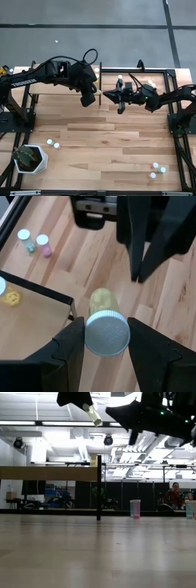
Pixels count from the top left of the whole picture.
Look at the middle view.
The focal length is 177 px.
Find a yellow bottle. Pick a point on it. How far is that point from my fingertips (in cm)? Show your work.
Where the fingertips would meet: pixel (108, 326), depth ≈ 11.0 cm
Yellow bottle: pixel (104, 318), depth ≈ 9.7 cm
Forward = object depth − fingertip depth = 9.7 − 11.0 = -1.3 cm
Right of the fingertips ≈ -0.4 cm
Down from the fingertips ≈ -0.6 cm
Total distance = √(forward² + right² + down²) = √((-1.3)² + (-0.4)² + (-0.6)²) = 1.5 cm
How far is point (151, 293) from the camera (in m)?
0.424
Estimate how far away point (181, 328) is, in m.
0.405
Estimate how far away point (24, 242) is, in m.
0.398
